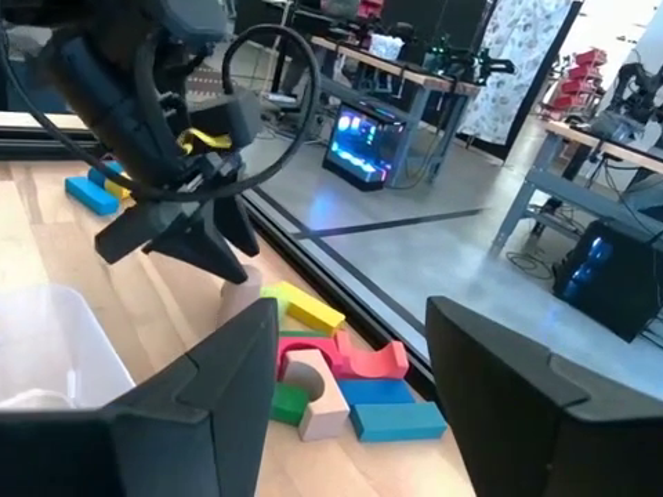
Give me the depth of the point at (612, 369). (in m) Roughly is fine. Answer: 2.27 meters
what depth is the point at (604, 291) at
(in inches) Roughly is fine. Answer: 104 inches
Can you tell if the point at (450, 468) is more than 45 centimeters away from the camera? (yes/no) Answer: no
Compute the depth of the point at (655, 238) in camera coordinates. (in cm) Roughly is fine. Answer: 249 centimeters
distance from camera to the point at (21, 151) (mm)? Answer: 564 millimeters
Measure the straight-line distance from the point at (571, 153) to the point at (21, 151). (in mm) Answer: 3129 millimeters
